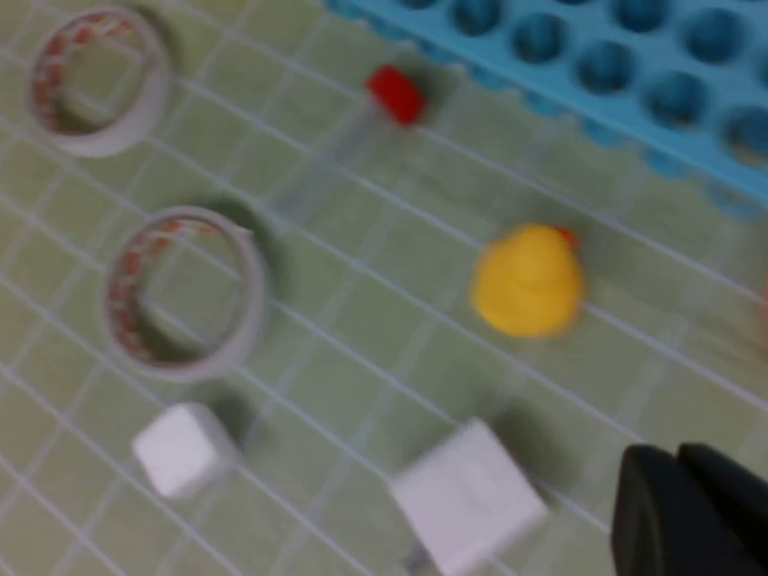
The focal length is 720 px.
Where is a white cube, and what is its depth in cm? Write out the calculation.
Position in the image: (185, 449)
Opposite edges: (158, 416), (207, 482)
Size in the image = √((207 − 158)² + (482 − 416)²) = 82 px
Physical size ≈ 4.1 cm
Distance from the camera = focal length × physical size / size in the image = 720 × 4.1 / 82 = 36.0 cm
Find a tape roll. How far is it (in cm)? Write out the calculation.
Position in the image: (108, 141)
Opposite edges: (49, 135), (154, 30)
Size in the image = √((154 − 49)² + (135 − 30)²) = 148 px
Physical size ≈ 8.7 cm
Distance from the camera = focal length × physical size / size in the image = 720 × 8.7 / 148 = 42.3 cm
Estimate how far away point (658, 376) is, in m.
0.321
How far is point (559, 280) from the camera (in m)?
0.307
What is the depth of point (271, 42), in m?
0.416
